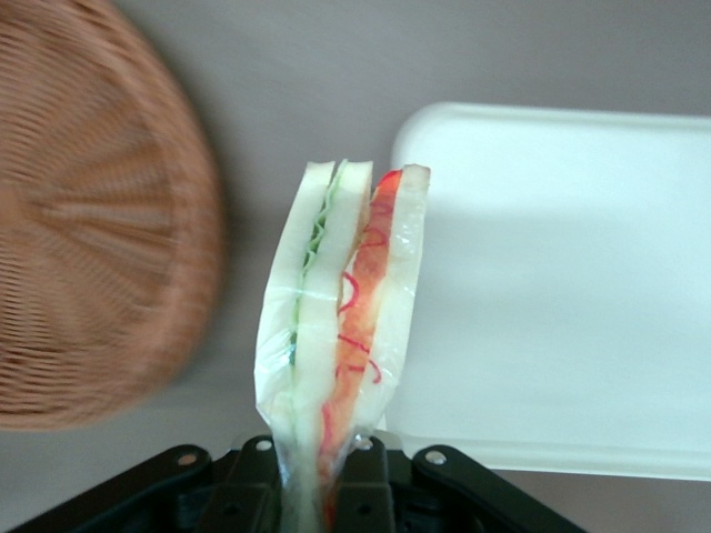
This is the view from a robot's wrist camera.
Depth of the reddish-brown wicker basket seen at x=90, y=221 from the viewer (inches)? Close to 11.2 in.
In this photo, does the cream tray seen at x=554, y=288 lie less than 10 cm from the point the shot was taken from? Nope.
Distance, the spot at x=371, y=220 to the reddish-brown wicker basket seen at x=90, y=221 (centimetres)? Around 22.9 cm.
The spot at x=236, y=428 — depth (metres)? Somewhere near 0.342 m.
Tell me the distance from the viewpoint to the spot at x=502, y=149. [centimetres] The depth is 27.7 cm.
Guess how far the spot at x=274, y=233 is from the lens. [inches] It's roughly 11.6 in from the lens.
